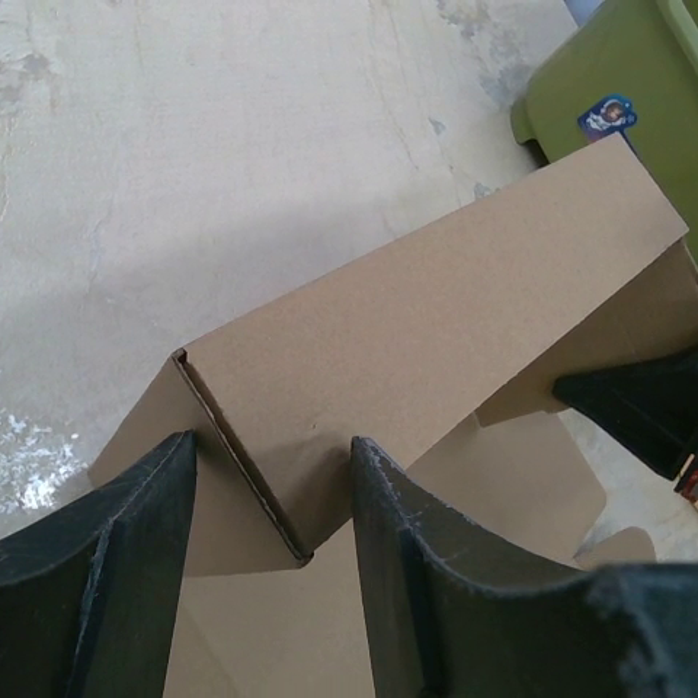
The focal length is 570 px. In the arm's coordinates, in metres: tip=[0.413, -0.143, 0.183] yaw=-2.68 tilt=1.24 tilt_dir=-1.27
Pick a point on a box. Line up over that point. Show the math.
Box: at (563, 272)
Where the gripper would land: (271, 447)
Offset right in the image ≈ 0.108 m
Offset up in the image ≈ 0.070 m
Image right, in the arm's axes = (cos(yaw), sin(yaw)) = (cos(-2.68), sin(-2.68)) = (-0.895, -0.445)
Image up, in the arm's axes = (-sin(yaw), cos(yaw)) = (0.445, -0.895)
Move = offset right × image right + offset up × image up = 0.108 × (-0.895, -0.445) + 0.070 × (0.445, -0.895) = (-0.066, -0.111) m
Goal = tip + move = (0.413, -0.143) + (-0.066, -0.111) = (0.347, -0.254) m
Length of the move = √((-0.066)² + (-0.111)²) = 0.129 m
Lined up before the move (within 0.02 m)? 0.129 ≥ 0.02, so no
